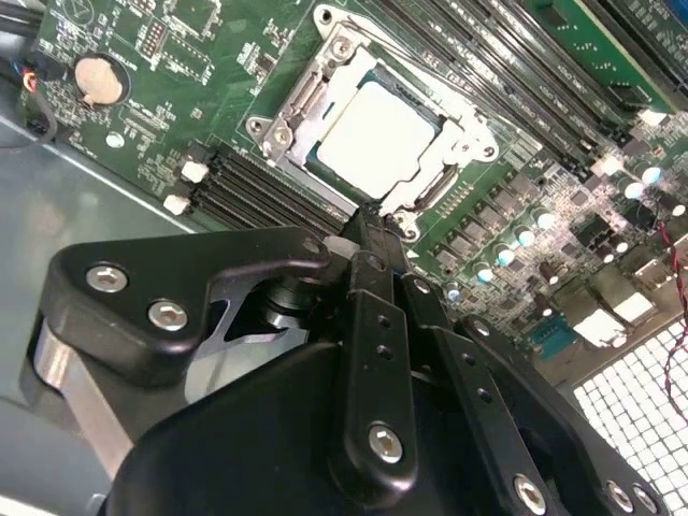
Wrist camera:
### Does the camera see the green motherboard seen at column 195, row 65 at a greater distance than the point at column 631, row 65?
yep

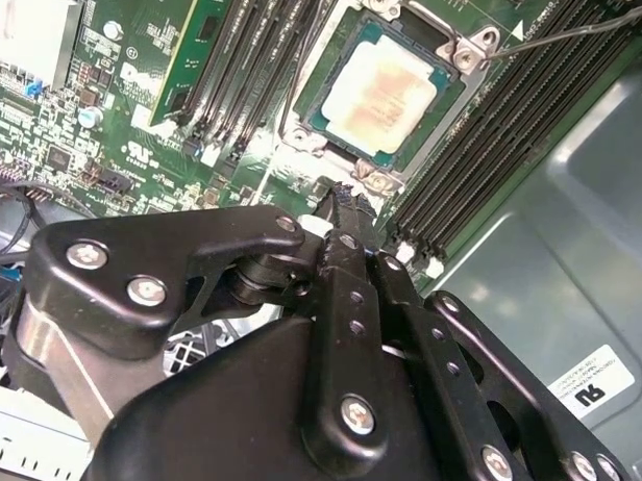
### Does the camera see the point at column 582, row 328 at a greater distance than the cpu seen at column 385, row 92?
nope

